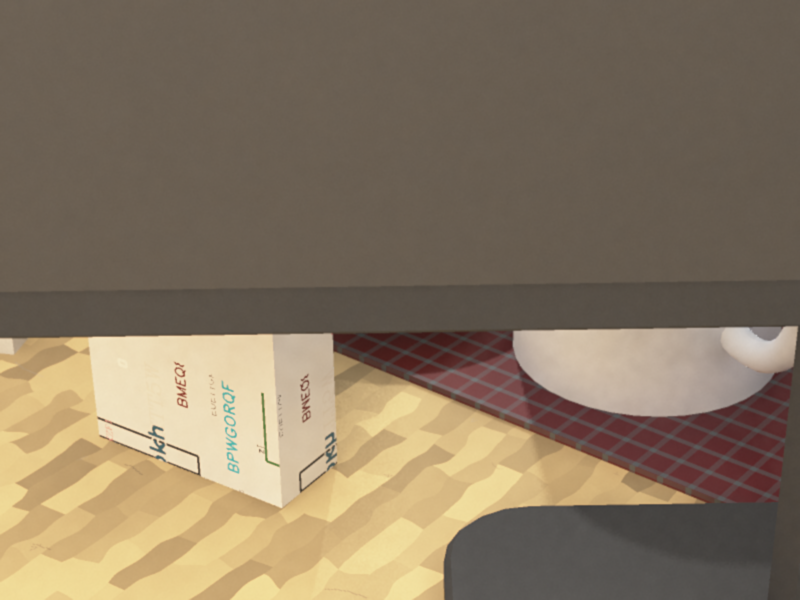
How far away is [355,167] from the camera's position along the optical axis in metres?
0.344

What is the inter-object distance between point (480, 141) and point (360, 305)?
4.5 centimetres

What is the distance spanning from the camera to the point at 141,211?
34.8 centimetres

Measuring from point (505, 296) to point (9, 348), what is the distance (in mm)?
279

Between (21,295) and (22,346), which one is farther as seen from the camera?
(22,346)

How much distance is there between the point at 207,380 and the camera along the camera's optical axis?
50.2 cm

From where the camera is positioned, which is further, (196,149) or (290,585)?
(290,585)

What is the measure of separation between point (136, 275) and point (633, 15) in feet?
0.374

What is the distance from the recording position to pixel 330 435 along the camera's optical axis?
51.9cm

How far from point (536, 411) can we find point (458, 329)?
19.1cm

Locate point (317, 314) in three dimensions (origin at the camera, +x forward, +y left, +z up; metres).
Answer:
(0.360, 0.017, -0.003)

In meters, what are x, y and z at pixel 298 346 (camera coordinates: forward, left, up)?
(0.491, 0.029, -0.013)

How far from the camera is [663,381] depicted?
1.765ft

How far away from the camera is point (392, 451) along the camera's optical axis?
1.750ft

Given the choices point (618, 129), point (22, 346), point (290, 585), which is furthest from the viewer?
point (22, 346)

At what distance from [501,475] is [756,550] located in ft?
0.281

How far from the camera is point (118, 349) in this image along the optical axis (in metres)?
0.519

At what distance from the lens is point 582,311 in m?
0.360

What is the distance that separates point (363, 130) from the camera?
1.115ft

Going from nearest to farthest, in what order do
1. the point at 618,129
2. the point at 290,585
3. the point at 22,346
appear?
the point at 618,129
the point at 290,585
the point at 22,346

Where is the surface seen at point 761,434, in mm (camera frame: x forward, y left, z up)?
(534, -113, -42)
